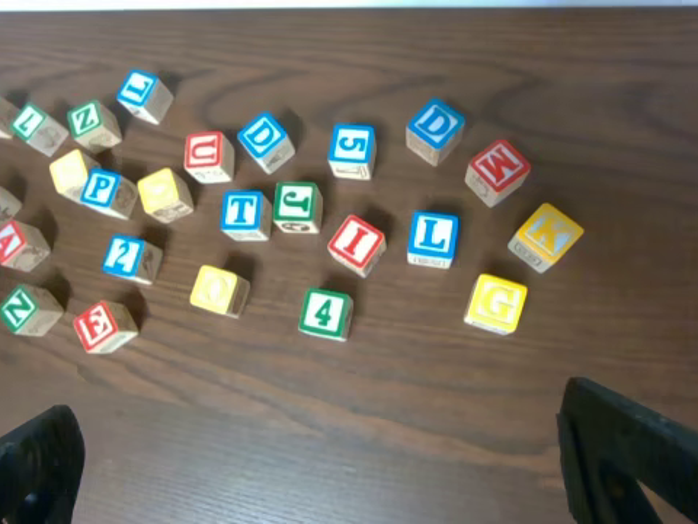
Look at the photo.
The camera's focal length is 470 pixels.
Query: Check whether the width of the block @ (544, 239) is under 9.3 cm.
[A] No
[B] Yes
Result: [B]
